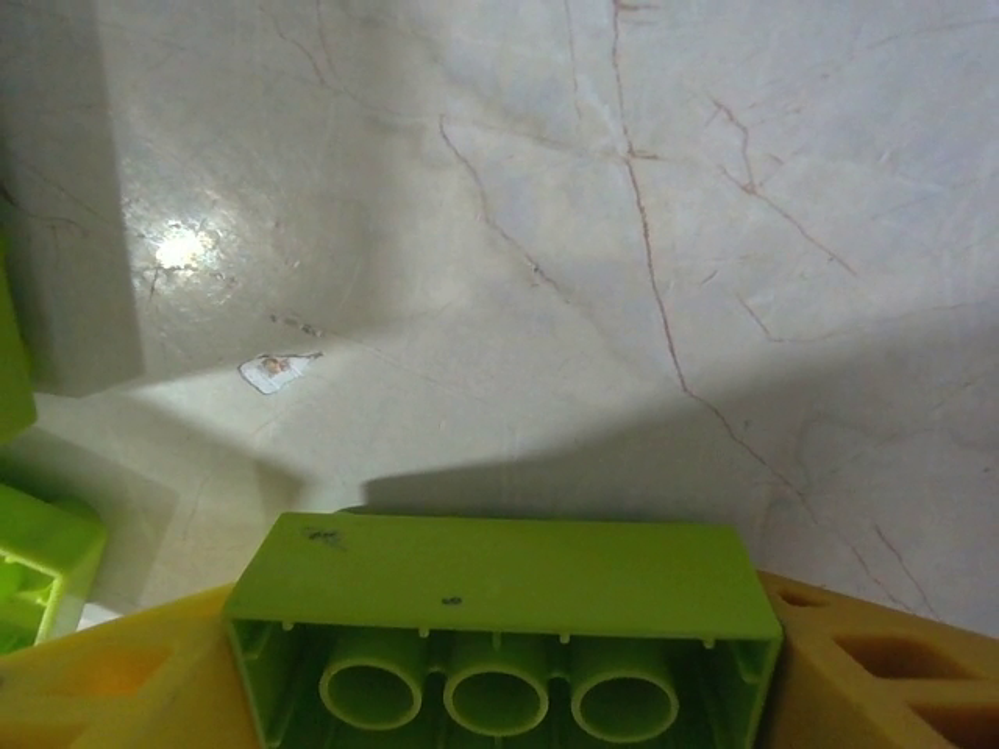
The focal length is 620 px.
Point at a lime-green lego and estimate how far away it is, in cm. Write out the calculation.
Location: (386, 632)
Endpoints: (230, 630), (781, 630)
Size in the image = 781 − 230 = 551 px
True size ≈ 6.4 cm
Distance from the camera = focal length × true size / size in the image = 620 × 6.4 / 551 = 7.2 cm
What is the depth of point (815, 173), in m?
0.068
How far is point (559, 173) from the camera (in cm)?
7.0
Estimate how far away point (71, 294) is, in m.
0.080
